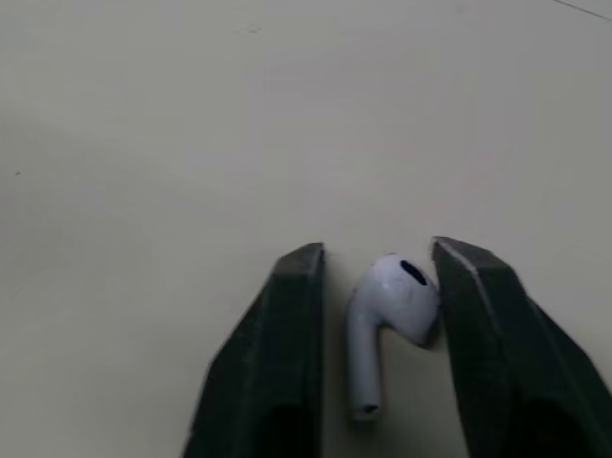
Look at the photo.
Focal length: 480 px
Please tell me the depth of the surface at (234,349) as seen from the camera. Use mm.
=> 70 millimetres or so.
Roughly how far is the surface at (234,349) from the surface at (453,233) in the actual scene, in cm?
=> It comes to 5.9 centimetres.
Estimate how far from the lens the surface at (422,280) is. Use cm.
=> About 9.0 centimetres.
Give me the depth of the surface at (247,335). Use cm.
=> I'd say 7.1 centimetres.
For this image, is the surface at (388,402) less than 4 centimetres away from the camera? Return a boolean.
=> False
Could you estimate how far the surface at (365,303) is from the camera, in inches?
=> 3.6 inches or so.
